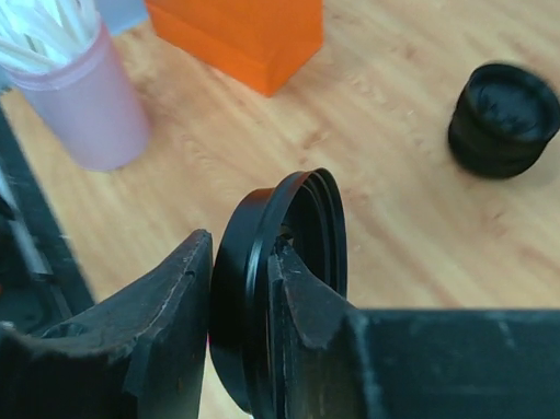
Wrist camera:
**After a vertical flip (top swapped with bottom), which half of the image would the cup be in, left or right?
A) left
B) right**
A)

**With x counting up from the image's left edge, would assigning the black lid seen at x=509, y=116's x to the cup by mistake give an x that is too large or too small?
A) too large
B) too small**
A)

**After a left-right mirror of this image, would the black lid sit in the left or right half?
A) right
B) left**
B)

